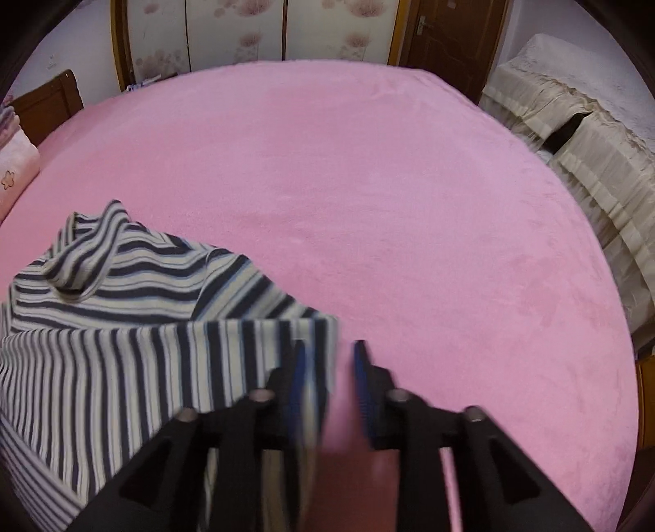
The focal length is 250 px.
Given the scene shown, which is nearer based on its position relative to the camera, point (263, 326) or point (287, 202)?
point (263, 326)

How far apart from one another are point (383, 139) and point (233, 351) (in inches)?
12.06

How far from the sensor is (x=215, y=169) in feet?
0.775

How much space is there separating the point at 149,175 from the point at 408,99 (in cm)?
52.6

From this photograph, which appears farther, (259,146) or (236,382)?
(259,146)

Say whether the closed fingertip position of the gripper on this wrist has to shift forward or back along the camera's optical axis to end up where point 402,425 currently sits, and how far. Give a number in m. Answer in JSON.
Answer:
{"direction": "back", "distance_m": 0.059}

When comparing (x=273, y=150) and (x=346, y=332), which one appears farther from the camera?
(x=273, y=150)

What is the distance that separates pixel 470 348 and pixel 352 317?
8.4 centimetres

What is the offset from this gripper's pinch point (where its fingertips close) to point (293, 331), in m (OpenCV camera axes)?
(-0.019, -0.010, 0.000)

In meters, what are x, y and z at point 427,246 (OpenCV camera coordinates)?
(0.079, -0.027, 0.188)

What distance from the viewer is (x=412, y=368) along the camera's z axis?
0.136m

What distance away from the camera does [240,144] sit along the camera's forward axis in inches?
10.58

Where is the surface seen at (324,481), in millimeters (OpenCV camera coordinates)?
(-2, 104, 100)

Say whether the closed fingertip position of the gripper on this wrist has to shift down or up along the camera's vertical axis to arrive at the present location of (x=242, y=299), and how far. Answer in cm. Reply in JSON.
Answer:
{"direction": "up", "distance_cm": 2.6}

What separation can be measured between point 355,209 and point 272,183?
0.084 m

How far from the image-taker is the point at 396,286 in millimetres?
167

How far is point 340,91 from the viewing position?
1.432 feet

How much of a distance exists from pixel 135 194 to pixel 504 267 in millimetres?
390

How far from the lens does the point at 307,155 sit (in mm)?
254

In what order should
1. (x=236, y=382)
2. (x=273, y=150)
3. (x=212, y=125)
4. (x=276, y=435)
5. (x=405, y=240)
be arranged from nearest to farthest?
(x=276, y=435), (x=236, y=382), (x=405, y=240), (x=273, y=150), (x=212, y=125)

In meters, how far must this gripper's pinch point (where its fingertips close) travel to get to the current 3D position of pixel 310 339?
0.012

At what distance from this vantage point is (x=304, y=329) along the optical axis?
131 millimetres

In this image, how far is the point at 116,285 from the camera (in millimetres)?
140

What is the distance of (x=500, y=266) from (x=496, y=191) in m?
0.128

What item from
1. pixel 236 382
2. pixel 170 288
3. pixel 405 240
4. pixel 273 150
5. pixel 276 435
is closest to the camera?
pixel 276 435

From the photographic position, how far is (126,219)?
0.535 ft

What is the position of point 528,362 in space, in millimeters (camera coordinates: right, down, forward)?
(149, 61, 135)
